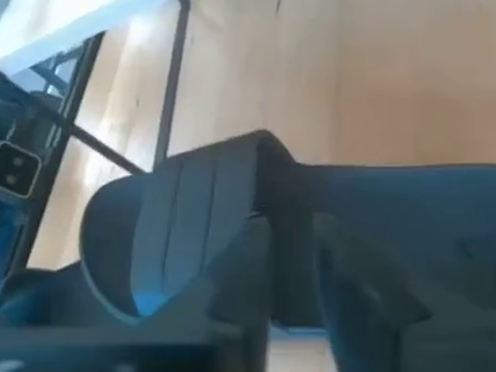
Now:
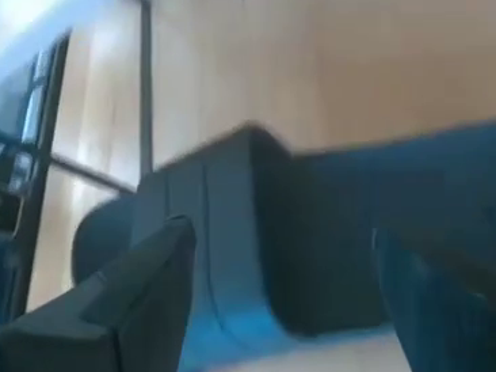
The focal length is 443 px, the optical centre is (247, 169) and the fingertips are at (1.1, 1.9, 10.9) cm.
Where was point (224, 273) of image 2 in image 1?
[216, 256]
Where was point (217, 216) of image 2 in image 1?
[218, 206]
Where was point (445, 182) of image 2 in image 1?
[428, 212]
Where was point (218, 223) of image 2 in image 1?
[218, 212]
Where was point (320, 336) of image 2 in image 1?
[292, 328]
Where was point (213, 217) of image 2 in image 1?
[215, 207]
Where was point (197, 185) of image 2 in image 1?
[206, 176]
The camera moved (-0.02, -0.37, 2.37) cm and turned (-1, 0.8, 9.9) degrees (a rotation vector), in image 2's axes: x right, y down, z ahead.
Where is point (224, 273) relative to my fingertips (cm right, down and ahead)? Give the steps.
Same point in image 1: (216, 256)
Lens distortion: small
With the camera's turn undone = (216, 256) rotated by (1, -0.8, -9.9) degrees = (225, 253)
Parallax in y = 253 - 273 = -20 px
Pixels from centre = 253 - 169 = 84 px
Depth = (focal length * move down - pixels from centre * move ahead) / parallax = (443 * (-0.37) - 84 * 2.37) / (-20) = (-163.91 - 199.08) / (-20) = -362.99 / (-20) = 18.1 cm
Right of the camera = (x - centre x) * depth / focal length = (224 - 247) * 18.1 / 443 = -0.9 cm
Down from the camera = (y - centre y) * depth / focal length = (273 - 169) * 18.1 / 443 = 4.2 cm
Offset = (right, down, depth) - fingertips = (-0.9, 4.2, 18.1) - (1.1, 1.9, 10.9) = (-2.0, 2.3, 7.2) cm
Between the fingers? no
